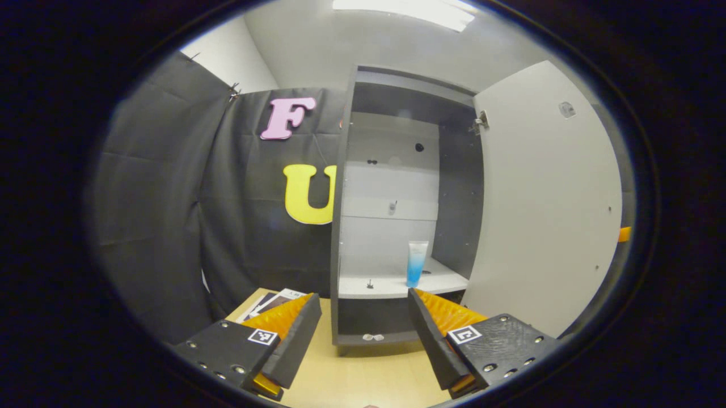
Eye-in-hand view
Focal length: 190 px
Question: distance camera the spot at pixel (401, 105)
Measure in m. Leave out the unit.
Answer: 0.557

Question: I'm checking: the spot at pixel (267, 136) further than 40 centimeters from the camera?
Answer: yep

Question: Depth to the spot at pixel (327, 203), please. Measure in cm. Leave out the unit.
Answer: 90.3

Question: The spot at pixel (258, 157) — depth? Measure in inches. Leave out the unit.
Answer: 34.2

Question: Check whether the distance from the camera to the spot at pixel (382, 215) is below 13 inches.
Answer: nope

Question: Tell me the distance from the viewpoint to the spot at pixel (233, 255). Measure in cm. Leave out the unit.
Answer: 80.3

